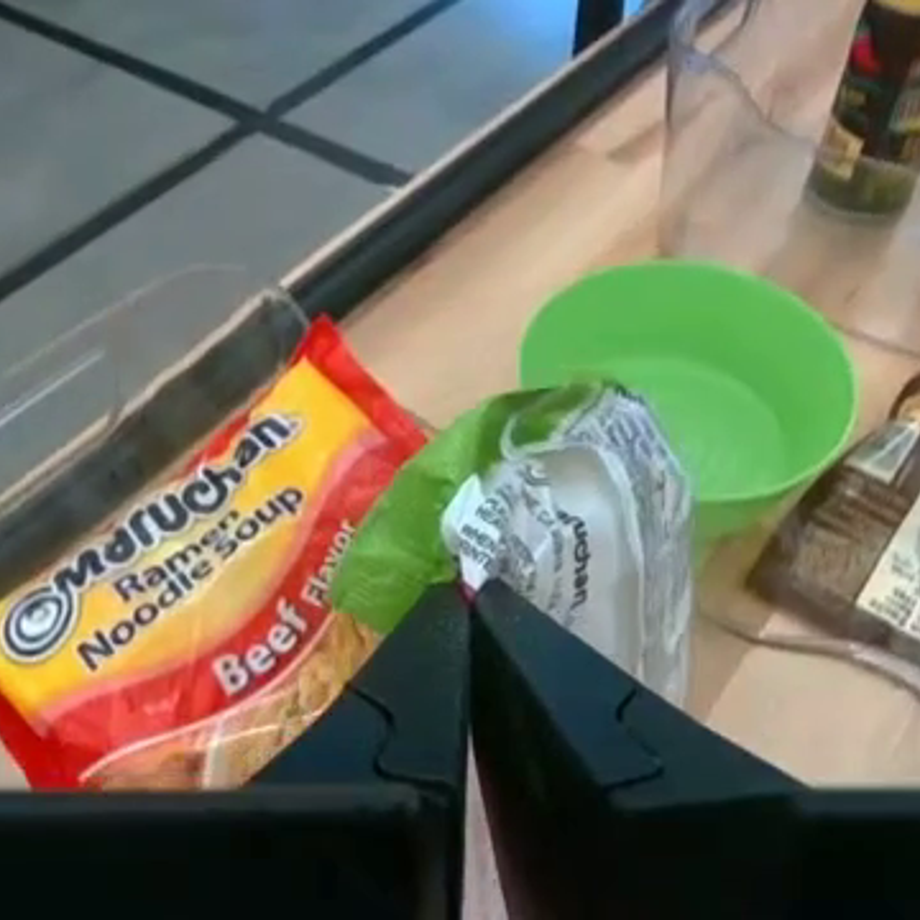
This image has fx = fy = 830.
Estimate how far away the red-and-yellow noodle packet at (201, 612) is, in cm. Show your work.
Real span ~ 13.5 cm
Endpoints: (15, 758), (422, 441)
Apparent span = sqrt((422 - 15)**2 + (758 - 441)**2) = 516 px
Distance = focal length * real span / apparent span = 830 * 13.5 / 516 = 21.7 cm
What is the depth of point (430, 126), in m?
2.141
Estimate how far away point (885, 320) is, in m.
0.369
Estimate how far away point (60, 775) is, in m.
0.199
